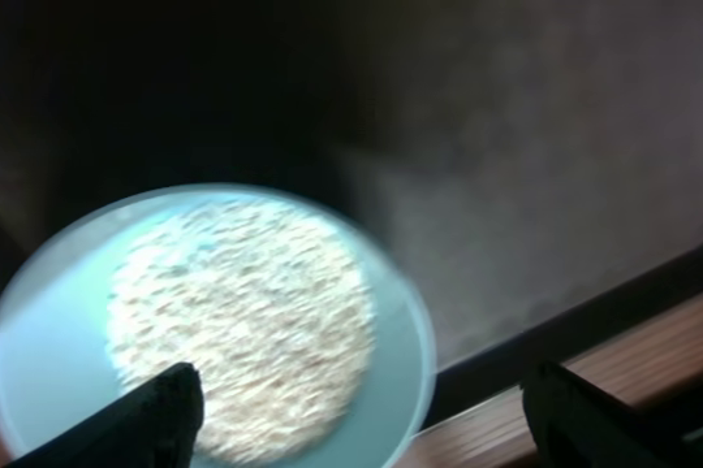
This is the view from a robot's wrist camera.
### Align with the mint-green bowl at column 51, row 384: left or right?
I'm going with left.

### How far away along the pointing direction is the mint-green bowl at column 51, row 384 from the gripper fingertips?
Something like 0.7 in.

